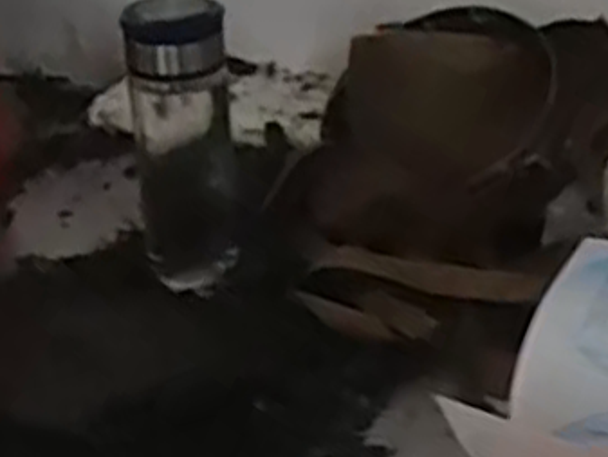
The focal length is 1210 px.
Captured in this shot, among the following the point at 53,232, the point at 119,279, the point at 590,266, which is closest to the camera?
the point at 590,266

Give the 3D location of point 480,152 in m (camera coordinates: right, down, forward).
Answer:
(0.121, -0.052, 0.833)

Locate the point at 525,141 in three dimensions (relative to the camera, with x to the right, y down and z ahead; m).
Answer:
(0.153, -0.059, 0.836)

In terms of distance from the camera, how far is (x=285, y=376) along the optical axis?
28.33 inches

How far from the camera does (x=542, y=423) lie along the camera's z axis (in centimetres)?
62.5

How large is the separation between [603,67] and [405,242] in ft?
0.637

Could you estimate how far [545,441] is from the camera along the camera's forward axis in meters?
0.620

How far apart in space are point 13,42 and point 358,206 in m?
0.484

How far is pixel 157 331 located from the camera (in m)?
0.736

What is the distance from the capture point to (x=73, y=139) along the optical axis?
1.047 meters

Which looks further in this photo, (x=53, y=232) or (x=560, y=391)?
(x=53, y=232)

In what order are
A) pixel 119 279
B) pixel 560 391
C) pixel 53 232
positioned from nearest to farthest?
1. pixel 560 391
2. pixel 119 279
3. pixel 53 232

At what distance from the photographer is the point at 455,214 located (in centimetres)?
82.3

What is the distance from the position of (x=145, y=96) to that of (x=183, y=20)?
5.7 cm

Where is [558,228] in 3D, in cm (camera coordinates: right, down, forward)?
(17.5, 0.0, 83.3)

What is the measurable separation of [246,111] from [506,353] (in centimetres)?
36.3

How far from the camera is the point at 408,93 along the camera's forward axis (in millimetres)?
841

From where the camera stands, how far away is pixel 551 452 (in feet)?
2.027

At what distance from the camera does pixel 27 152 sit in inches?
40.70

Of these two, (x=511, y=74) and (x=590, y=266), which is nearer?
(x=590, y=266)

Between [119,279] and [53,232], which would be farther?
[53,232]

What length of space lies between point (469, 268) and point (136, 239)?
0.759 feet

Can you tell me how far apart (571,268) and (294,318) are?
169 mm
